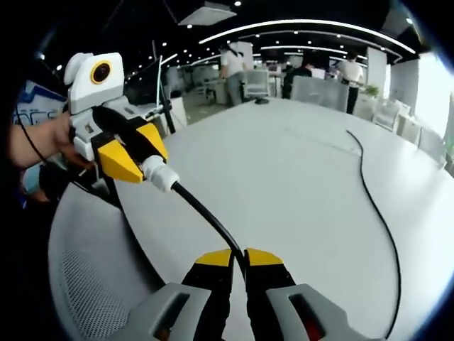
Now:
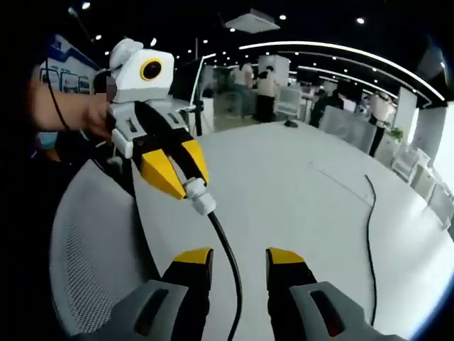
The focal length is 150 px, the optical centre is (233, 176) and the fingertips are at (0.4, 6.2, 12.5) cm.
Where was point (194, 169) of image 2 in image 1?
[151, 149]
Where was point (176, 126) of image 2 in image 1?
[131, 117]
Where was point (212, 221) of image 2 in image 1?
[182, 195]
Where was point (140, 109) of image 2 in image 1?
[97, 112]
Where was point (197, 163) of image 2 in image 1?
[153, 143]
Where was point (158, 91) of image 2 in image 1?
[112, 91]
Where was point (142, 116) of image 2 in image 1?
[99, 117]
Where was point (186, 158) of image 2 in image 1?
[141, 141]
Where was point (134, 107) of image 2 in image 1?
[92, 113]
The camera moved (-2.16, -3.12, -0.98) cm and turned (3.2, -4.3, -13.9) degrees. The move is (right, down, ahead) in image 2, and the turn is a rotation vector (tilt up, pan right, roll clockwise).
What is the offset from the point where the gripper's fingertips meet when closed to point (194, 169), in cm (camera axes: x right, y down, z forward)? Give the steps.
Same point in image 1: (151, 149)
Lens distortion: too large to triangulate
Depth by eye ≈ 13.4 cm
Right of the camera = (x − centre x) × depth ÷ focal length = (194 − 233) × 13.4 ÷ 150 = -3.5 cm
Down from the camera = (y − centre y) × depth ÷ focal length = (169 − 176) × 13.4 ÷ 150 = -0.6 cm
Offset = (right, down, depth) − fingertips = (-3.5, -0.6, 13.4) − (0.4, 6.2, 12.5) = (-3.9, -6.8, 0.9) cm
Between the fingers? no
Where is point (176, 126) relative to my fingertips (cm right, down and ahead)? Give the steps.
Same point in image 1: (131, 117)
Lens distortion: too large to triangulate
Depth by eye ≈ 14.6 cm
Right of the camera ≈ -6.2 cm
Down from the camera ≈ -5.3 cm
Offset = (right, down, depth) − fingertips = (-6.2, -5.3, 14.6) − (0.4, 6.2, 12.5) = (-6.6, -11.5, 2.1) cm
Between the fingers? no
